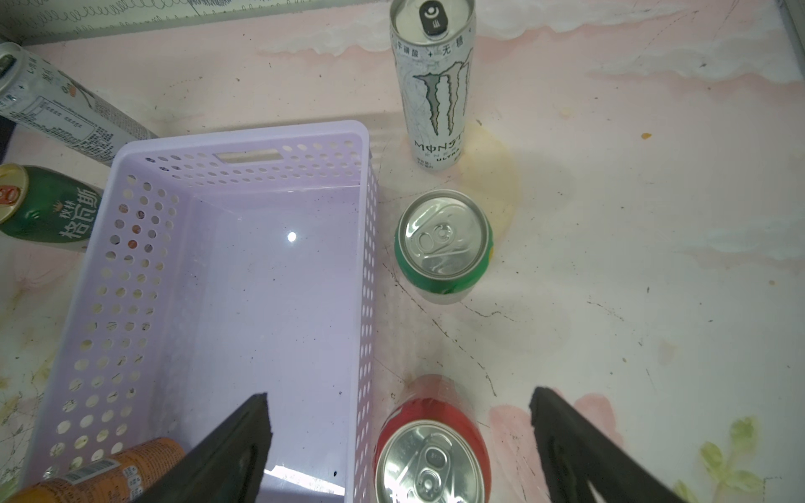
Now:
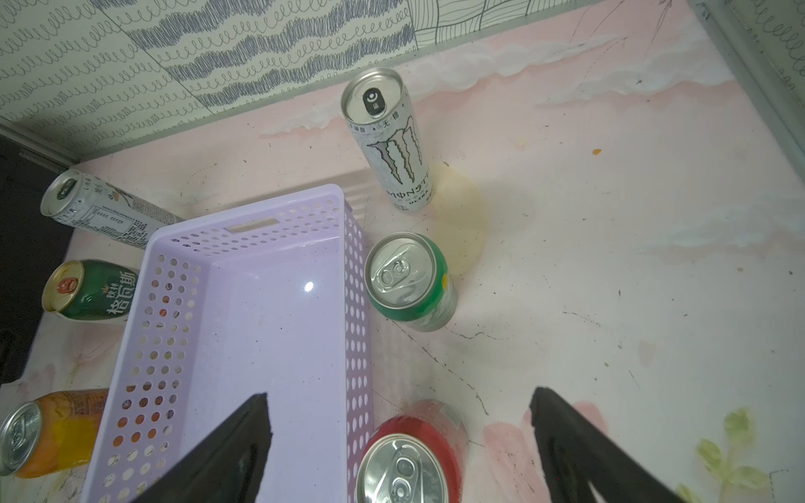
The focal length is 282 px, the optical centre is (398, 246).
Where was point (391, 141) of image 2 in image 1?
[445, 76]
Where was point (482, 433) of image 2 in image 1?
[488, 413]
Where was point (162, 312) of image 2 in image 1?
[131, 243]
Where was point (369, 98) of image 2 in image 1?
[427, 13]
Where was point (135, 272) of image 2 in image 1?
[97, 191]
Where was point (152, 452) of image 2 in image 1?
[116, 398]
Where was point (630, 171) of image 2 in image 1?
[678, 163]
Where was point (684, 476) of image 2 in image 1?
[684, 474]
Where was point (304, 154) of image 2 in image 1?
[312, 82]
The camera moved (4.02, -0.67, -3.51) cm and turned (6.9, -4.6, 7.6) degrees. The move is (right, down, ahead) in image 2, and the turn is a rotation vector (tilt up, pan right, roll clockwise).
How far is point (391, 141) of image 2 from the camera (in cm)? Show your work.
Same point in image 1: (445, 76)
Lens distortion: small, but non-square pixels can throw off triangulation
Depth: about 23.6 cm
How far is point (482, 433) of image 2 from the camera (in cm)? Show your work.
Same point in image 1: (488, 413)
Lens distortion: small, but non-square pixels can throw off triangulation
Depth: about 25.5 cm
